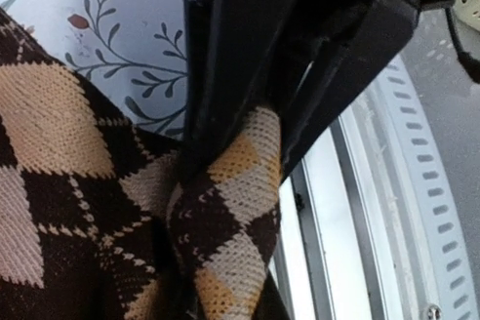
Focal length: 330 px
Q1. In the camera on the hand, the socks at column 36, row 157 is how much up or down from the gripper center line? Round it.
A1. Up by 4 cm.

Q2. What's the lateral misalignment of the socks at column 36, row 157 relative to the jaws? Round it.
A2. Left by 6 cm.

